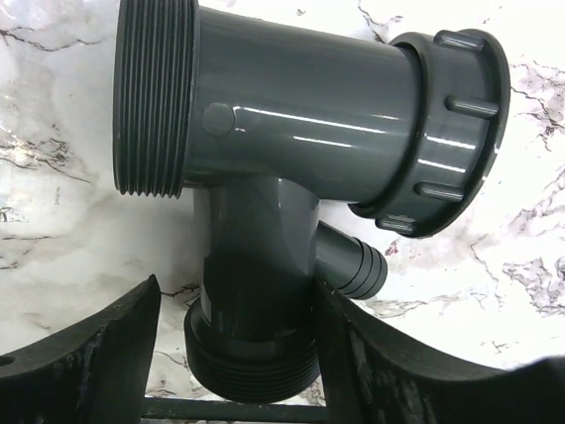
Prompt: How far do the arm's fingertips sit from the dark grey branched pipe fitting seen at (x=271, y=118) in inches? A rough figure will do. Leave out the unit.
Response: 3

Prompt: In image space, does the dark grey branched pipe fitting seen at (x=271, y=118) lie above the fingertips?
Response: yes

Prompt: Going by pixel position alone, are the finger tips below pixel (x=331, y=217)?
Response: yes

